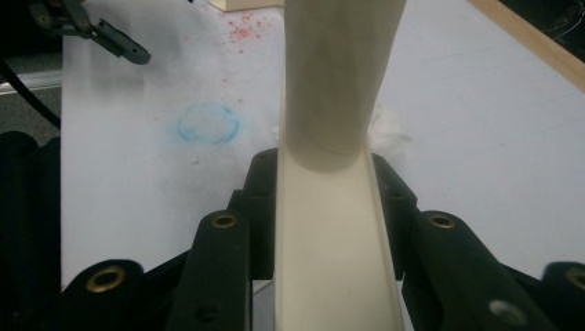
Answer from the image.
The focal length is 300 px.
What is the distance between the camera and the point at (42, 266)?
8.3 in
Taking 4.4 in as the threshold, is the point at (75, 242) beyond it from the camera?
Yep
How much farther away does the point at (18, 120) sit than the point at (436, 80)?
28.4 in
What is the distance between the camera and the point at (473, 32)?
14.6 in
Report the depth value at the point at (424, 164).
9.6 in
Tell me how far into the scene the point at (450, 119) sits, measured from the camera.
10.9 in
